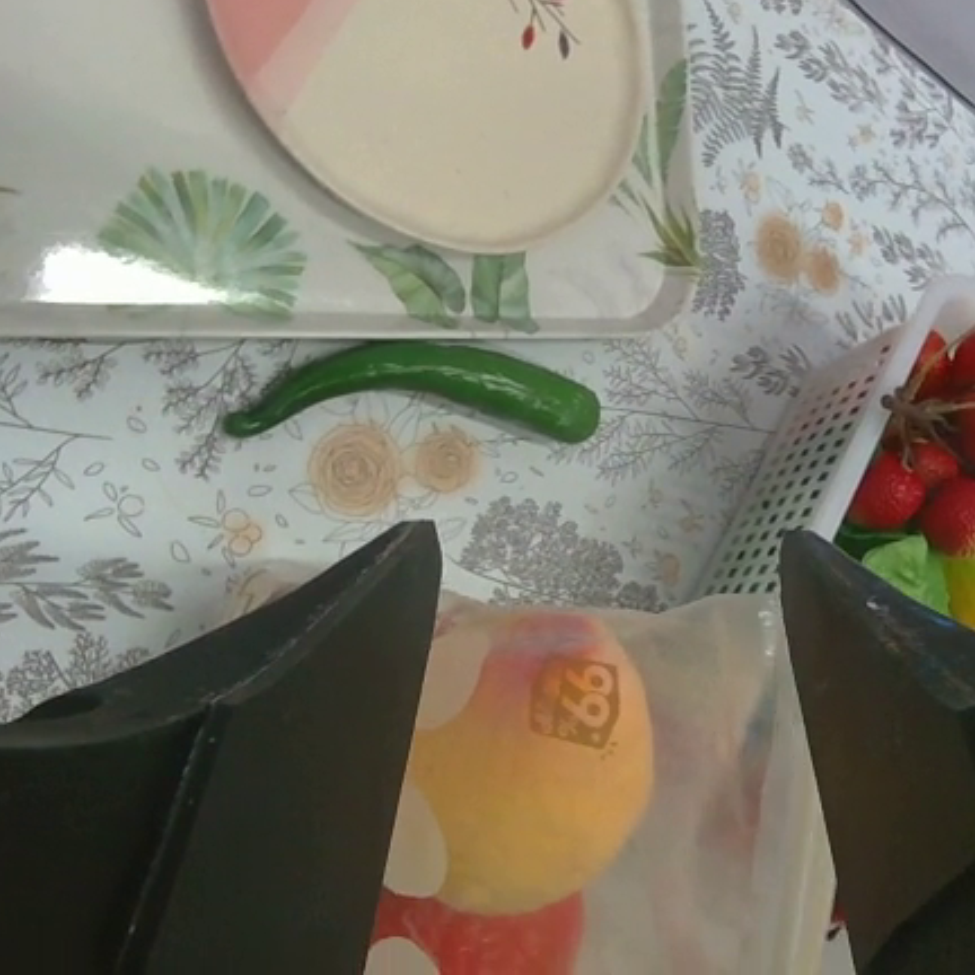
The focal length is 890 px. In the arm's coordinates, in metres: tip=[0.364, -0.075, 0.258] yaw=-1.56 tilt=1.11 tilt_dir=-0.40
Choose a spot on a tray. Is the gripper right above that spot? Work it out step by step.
Tray: at (102, 190)
Going straight down, the gripper lands at: (216, 529)
Gap right in the image ≈ -0.046 m
Gap up in the image ≈ 0.119 m
Image right, in the arm's axes = (cos(yaw), sin(yaw)) = (cos(-1.56), sin(-1.56)) = (0.011, -1.000)
Image up, in the arm's axes = (-sin(yaw), cos(yaw)) = (1.000, 0.011)
Move = gap right · image right + gap up · image up = -0.046 · (0.011, -1.000) + 0.119 · (1.000, 0.011) = (0.118, 0.047) m
New position = tip + move = (0.364, -0.075) + (0.118, 0.047) = (0.482, -0.028) m
Distance to move = √(0.118² + 0.047²) = 0.127 m
Lined up (within 0.02 m)? 0.127 ≥ 0.02, so no
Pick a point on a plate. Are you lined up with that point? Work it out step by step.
Plate: at (438, 48)
Going straight down, the gripper lands at: (216, 529)
Gap right in the image ≈ 0.075 m
Gap up in the image ≈ 0.205 m
Image right, in the arm's axes = (cos(yaw), sin(yaw)) = (cos(-1.56), sin(-1.56)) = (0.011, -1.000)
Image up, in the arm's axes = (-sin(yaw), cos(yaw)) = (1.000, 0.011)
Move = gap right · image right + gap up · image up = 0.075 · (0.011, -1.000) + 0.205 · (1.000, 0.011) = (0.206, -0.073) m
New position = tip + move = (0.364, -0.075) + (0.206, -0.073) = (0.570, -0.148) m
Distance to move = √(0.206² + (-0.073)²) = 0.219 m
Lined up (within 0.02 m)? 0.219 ≥ 0.02, so no
